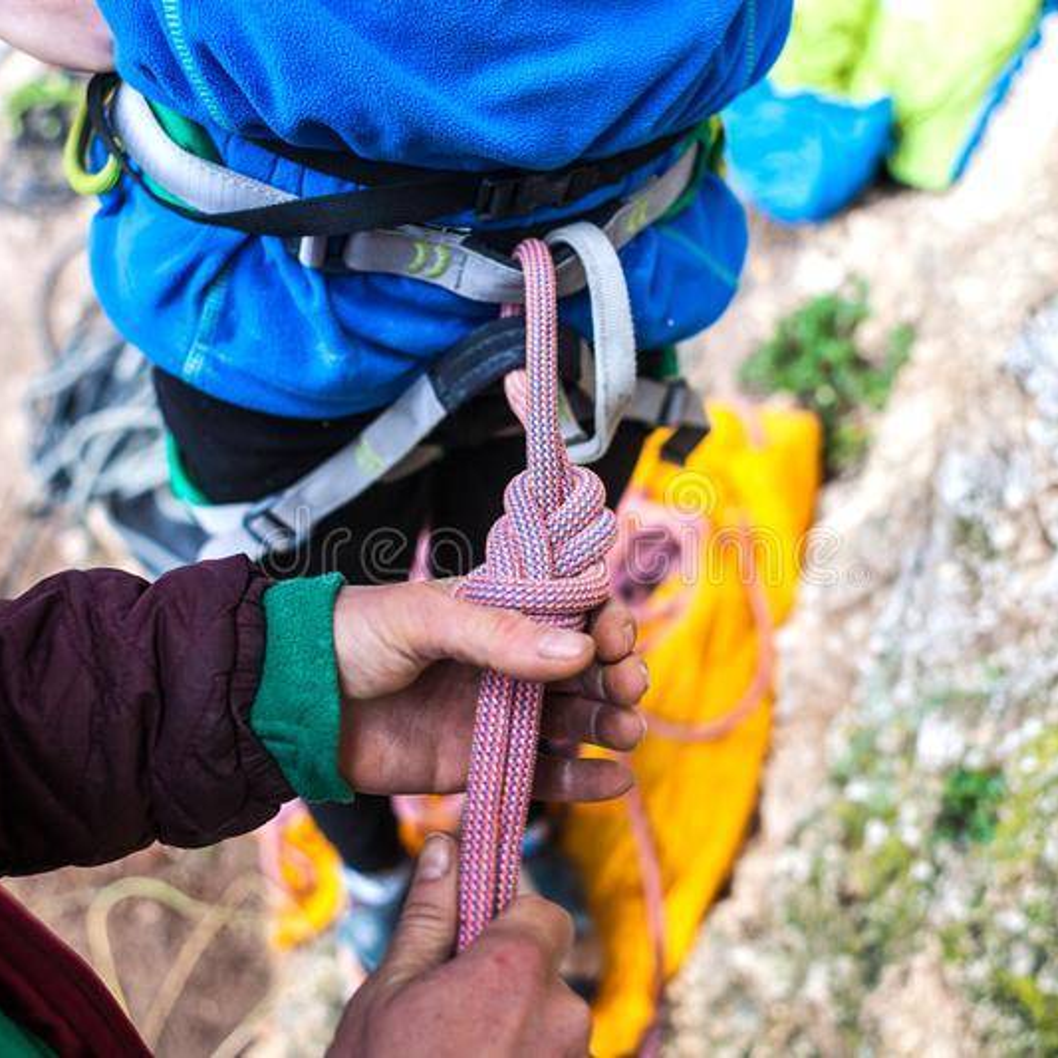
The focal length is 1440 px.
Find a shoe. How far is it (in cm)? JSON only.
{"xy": [372, 912], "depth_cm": 200.4}
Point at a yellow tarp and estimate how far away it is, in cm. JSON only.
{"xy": [695, 691], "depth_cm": 213.6}
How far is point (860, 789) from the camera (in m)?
1.86
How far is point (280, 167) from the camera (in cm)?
131.3
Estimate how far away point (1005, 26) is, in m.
2.48
